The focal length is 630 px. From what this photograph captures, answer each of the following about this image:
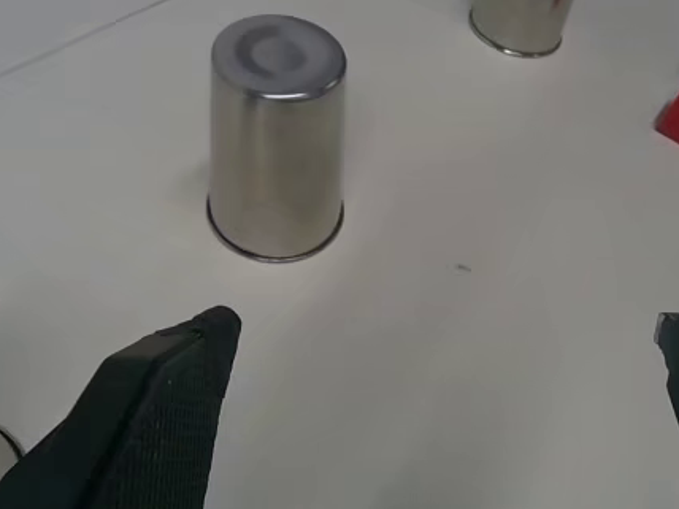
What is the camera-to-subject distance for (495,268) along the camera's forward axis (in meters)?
0.265

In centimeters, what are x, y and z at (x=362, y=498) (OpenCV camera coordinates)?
(0.7, 7.8, 19.7)

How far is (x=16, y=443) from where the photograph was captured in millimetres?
202

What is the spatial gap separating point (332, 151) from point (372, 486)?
11.9 cm

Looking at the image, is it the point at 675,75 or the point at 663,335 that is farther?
the point at 675,75

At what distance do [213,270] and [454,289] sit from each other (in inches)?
3.83

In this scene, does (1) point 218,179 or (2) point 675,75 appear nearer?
(1) point 218,179

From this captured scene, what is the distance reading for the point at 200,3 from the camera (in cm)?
34.8

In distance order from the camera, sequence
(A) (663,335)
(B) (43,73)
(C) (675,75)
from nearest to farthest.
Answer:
(A) (663,335) < (B) (43,73) < (C) (675,75)

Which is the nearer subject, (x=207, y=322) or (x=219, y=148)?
(x=207, y=322)

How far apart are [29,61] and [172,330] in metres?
0.263

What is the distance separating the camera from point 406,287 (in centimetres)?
25.5

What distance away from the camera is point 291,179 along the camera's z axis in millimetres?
231

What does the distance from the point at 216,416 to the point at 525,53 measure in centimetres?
33.0

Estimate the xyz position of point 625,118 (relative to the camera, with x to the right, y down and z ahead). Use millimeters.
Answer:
(159, -76, 338)

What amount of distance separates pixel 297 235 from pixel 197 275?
0.042 metres

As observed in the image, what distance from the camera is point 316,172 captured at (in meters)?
0.234

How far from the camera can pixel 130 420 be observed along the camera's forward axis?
0.221ft

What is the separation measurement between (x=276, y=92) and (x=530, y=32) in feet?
0.688

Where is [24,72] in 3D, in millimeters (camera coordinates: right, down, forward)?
(-142, -83, 299)

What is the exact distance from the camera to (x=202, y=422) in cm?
8.5

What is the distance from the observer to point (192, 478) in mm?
81

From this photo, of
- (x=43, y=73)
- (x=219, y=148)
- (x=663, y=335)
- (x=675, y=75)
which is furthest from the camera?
(x=675, y=75)
